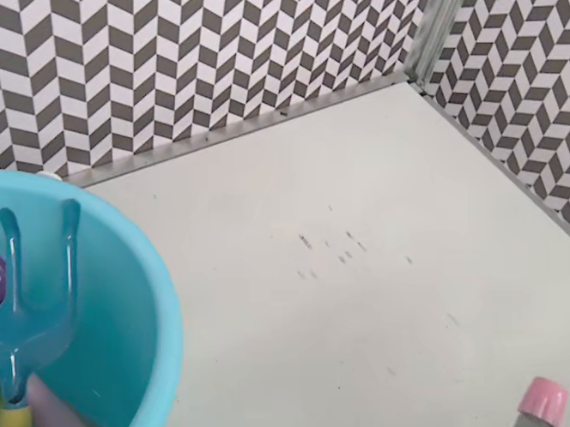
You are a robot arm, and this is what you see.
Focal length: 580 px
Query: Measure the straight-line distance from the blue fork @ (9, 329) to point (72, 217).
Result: Around 7.1 cm
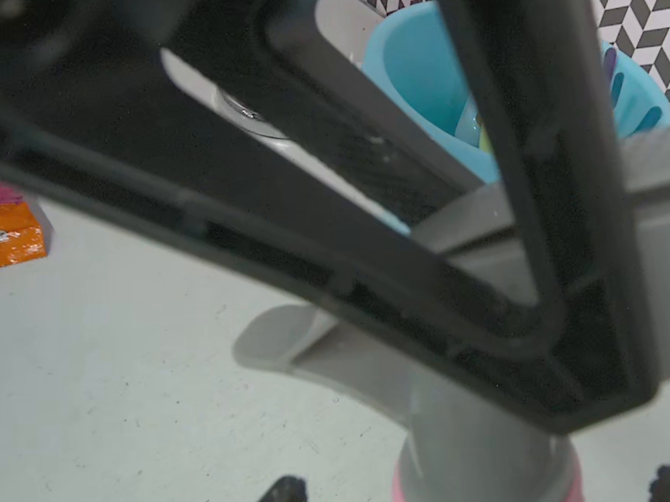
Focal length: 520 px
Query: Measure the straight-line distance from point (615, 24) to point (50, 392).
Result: Around 56.1 cm
